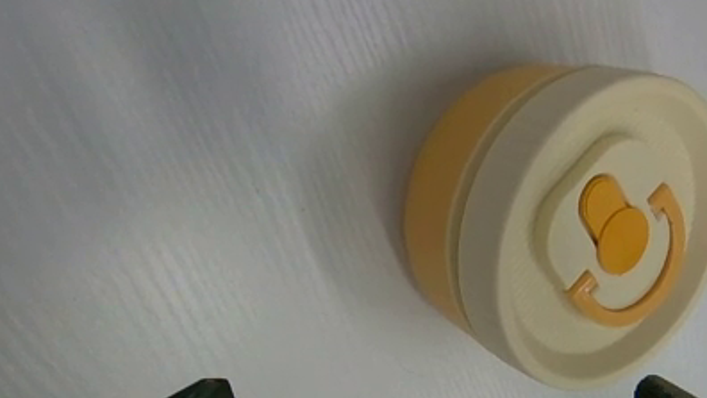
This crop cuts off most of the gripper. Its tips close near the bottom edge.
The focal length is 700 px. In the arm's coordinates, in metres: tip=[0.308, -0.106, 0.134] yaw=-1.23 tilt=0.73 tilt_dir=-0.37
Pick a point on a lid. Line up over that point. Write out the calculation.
Lid: at (598, 193)
Where the gripper would land: (260, 264)
Error right in the image ≈ 0.097 m
Error up in the image ≈ 0.025 m
Image right, in the arm's axes = (cos(yaw), sin(yaw)) = (cos(-1.23), sin(-1.23)) = (0.334, -0.942)
Image up, in the arm's axes = (-sin(yaw), cos(yaw)) = (0.942, 0.334)
Move = error right * image right + error up * image up = 0.097 * (0.334, -0.942) + 0.025 * (0.942, 0.334) = (0.056, -0.083) m
Target = tip + move = (0.308, -0.106) + (0.056, -0.083) = (0.364, -0.189) m
Distance to move = sqrt(0.056^2 + (-0.083)^2) = 0.100 m
Already lined up (within 0.02 m)? 0.100 >= 0.02, so no
